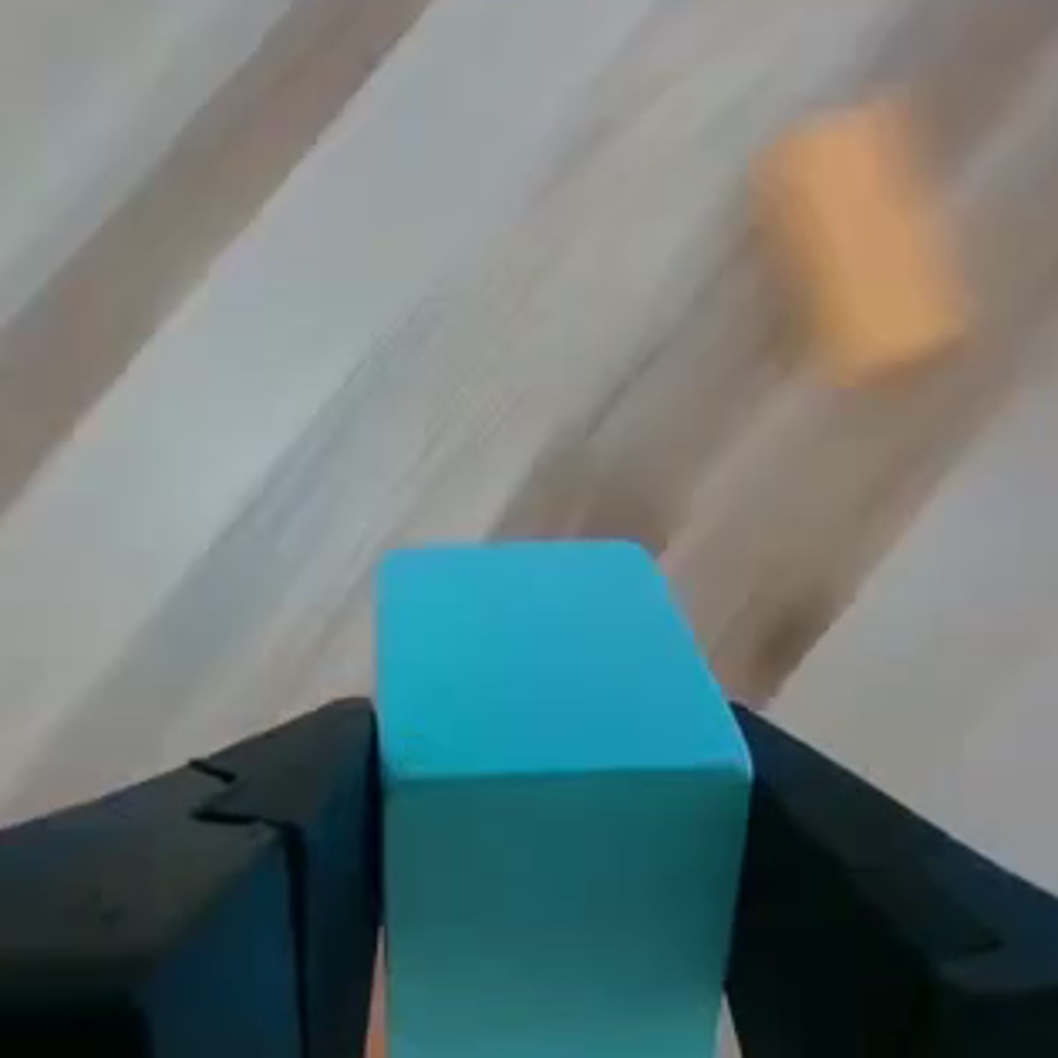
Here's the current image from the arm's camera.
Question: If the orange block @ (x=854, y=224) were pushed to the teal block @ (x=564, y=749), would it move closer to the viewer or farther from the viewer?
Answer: closer

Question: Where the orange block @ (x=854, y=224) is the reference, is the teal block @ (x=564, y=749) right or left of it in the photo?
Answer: left

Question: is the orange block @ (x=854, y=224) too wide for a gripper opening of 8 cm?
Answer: nope

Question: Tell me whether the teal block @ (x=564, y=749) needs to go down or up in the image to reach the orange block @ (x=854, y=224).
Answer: up

